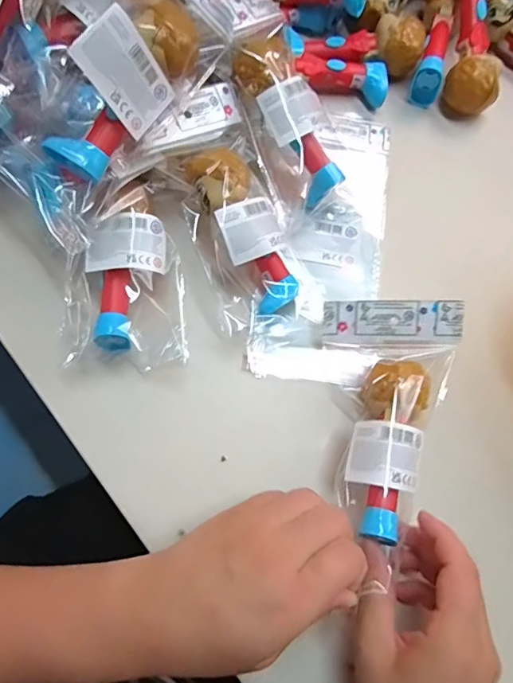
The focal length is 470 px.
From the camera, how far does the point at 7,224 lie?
0.360m

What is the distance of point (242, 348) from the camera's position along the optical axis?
0.357 m

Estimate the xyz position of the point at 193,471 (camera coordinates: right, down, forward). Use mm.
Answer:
(-44, 91, 328)

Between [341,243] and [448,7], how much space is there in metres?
0.242

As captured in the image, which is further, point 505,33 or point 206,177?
point 505,33

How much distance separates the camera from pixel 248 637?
22.1cm

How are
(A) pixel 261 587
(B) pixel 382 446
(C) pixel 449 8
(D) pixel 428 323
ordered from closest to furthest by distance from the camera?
(A) pixel 261 587
(B) pixel 382 446
(D) pixel 428 323
(C) pixel 449 8

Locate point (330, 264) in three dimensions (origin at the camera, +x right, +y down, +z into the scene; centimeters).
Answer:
(6.0, -6.2, 38.0)

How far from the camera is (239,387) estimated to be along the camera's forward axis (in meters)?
0.350

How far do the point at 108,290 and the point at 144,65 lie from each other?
0.141 meters

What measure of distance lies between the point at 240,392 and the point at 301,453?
62 mm

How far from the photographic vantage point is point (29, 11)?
0.930ft

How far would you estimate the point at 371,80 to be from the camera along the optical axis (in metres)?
0.406

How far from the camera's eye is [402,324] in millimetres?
339

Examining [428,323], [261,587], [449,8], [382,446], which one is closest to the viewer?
[261,587]

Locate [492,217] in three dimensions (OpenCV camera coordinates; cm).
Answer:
(21.5, -11.3, 42.8)

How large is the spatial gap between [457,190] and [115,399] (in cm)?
35.6

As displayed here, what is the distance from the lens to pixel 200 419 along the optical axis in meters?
0.341

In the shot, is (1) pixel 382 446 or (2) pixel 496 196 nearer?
(1) pixel 382 446

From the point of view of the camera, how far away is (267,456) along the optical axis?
0.338 metres

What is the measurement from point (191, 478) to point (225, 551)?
0.093m

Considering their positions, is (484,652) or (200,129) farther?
(200,129)

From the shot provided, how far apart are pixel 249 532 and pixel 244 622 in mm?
40
